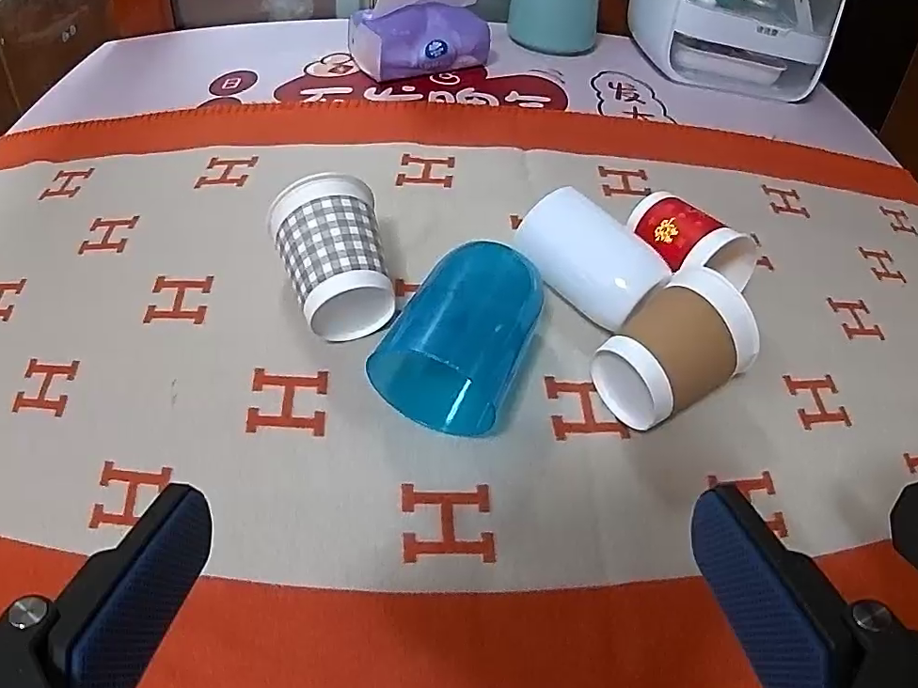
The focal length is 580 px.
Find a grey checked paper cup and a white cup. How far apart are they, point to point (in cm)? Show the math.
Grey checked paper cup: pixel (320, 222), depth ~ 32.9 cm
White cup: pixel (592, 260), depth ~ 34.5 cm
Offset across the image ~ 16.4 cm
Depth offset = 34.5 - 32.9 = 1.6 cm
Total distance = sqrt(offset across the image**2 + depth offset**2) = sqrt(16.4**2 + 1.6**2) = 16.5 cm
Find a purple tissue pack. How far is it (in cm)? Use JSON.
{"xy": [414, 39], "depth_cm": 55.7}
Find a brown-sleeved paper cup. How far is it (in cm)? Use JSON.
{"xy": [691, 336], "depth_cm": 29.3}
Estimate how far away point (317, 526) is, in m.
0.275
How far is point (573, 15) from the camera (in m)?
0.612
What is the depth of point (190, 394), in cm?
32.0
